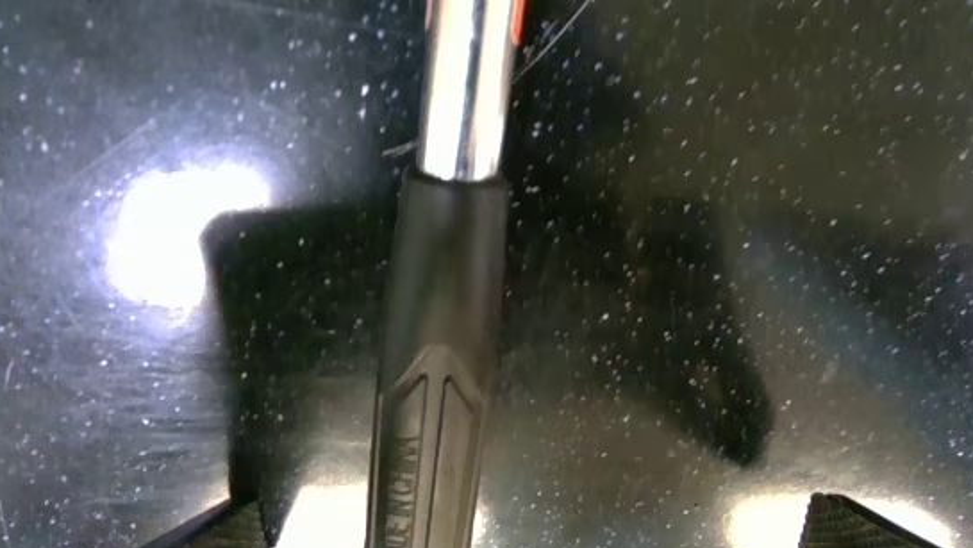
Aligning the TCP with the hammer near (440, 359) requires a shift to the left.
